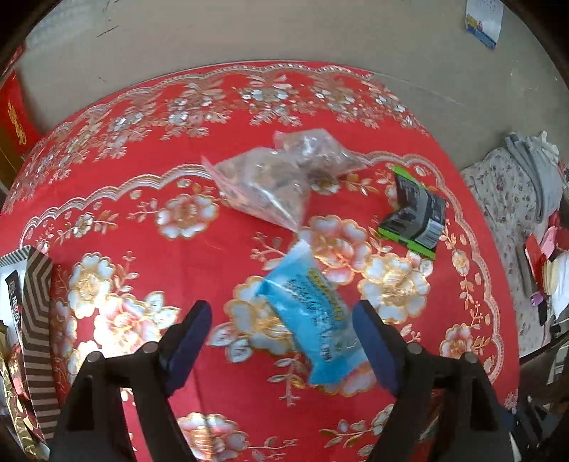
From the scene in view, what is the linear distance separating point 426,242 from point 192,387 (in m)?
0.21

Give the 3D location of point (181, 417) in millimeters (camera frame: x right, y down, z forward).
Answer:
(-65, 113, 98)

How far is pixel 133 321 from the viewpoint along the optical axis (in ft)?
0.40

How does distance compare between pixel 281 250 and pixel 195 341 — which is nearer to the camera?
pixel 195 341

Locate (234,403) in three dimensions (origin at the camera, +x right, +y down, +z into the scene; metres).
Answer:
(-0.029, 0.098, 0.107)

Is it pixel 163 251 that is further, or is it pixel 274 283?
pixel 163 251

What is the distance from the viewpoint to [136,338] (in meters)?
0.12

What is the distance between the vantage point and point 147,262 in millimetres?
140

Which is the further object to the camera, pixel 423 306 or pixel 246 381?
pixel 423 306

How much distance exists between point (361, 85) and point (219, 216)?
349mm

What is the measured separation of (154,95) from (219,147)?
0.21 meters

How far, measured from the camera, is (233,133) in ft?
0.67

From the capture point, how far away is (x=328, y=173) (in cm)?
16.6

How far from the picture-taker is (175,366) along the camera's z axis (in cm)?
6.6

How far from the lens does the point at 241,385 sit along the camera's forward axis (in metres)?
0.11

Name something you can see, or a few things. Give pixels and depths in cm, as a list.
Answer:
- blue packet (313,323): 11.2 cm

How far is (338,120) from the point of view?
22.7cm

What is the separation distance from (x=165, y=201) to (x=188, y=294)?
0.08 metres
